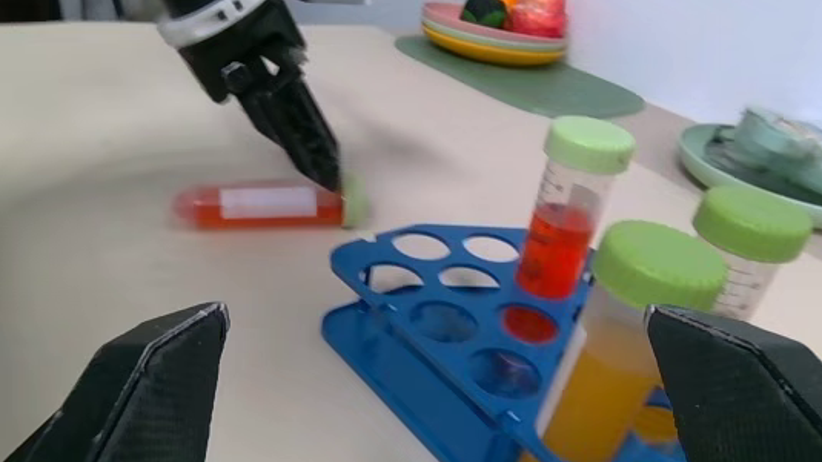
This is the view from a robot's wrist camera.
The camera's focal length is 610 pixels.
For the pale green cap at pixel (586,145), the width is 3.1 centimeters.
